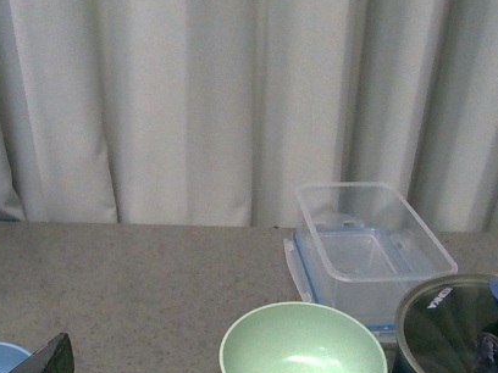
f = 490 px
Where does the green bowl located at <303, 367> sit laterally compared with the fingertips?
Right by 63 mm
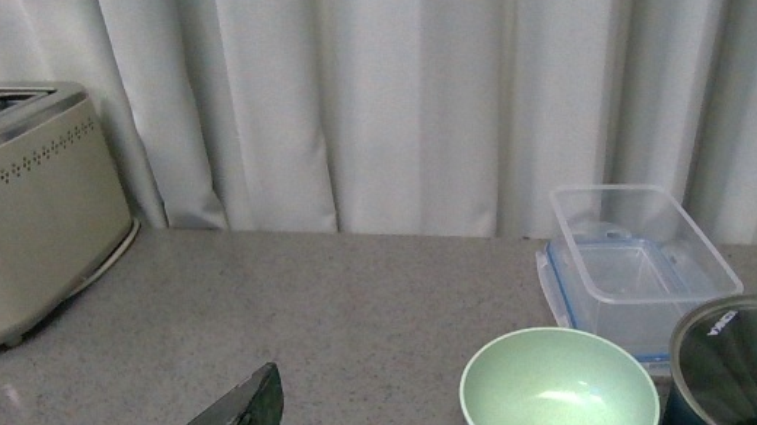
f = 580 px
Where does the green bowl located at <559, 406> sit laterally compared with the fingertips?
Right by 65 mm
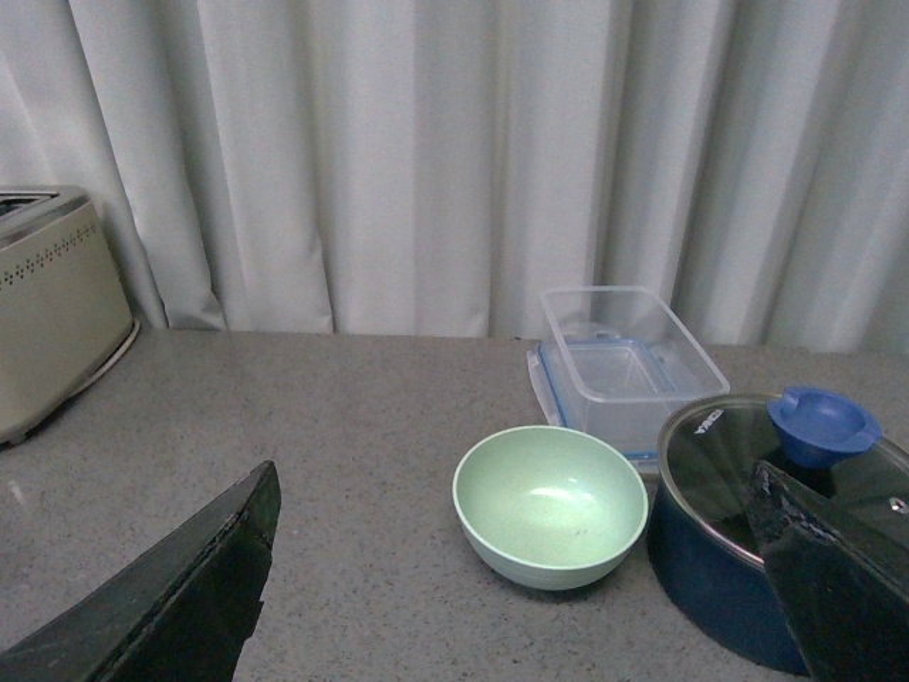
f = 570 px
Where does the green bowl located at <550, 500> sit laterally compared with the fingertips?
Right by 65 mm
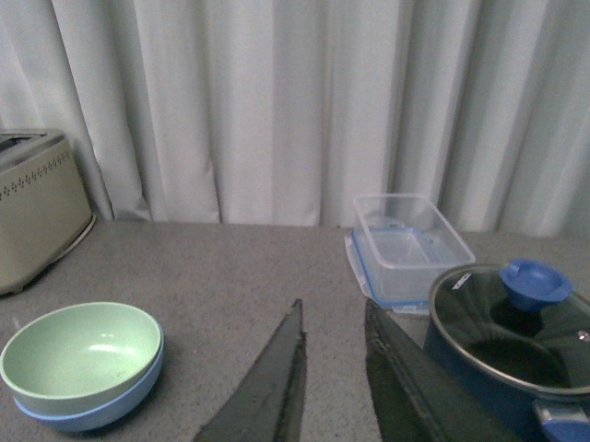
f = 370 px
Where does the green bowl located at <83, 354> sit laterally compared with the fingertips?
Left by 242 mm
